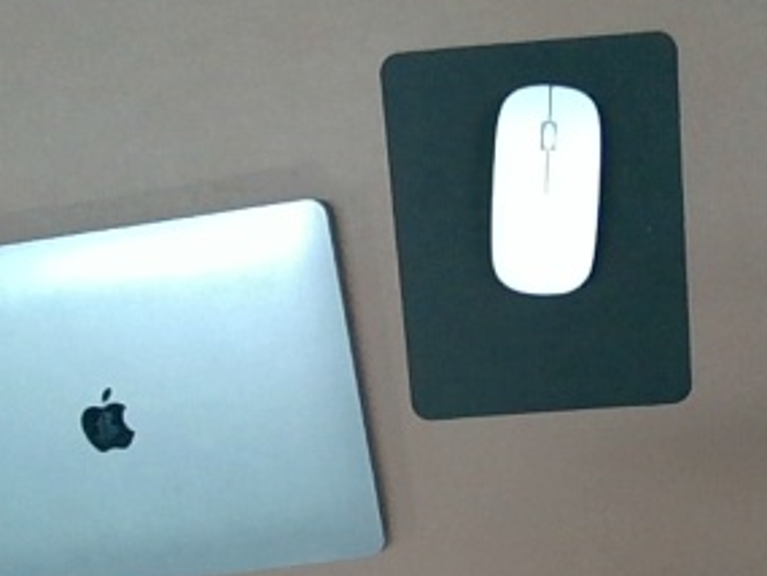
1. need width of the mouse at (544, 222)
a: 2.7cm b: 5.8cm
b
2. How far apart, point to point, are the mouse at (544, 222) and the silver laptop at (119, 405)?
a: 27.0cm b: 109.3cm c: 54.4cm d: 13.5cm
a
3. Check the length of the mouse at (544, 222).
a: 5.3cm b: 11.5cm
b
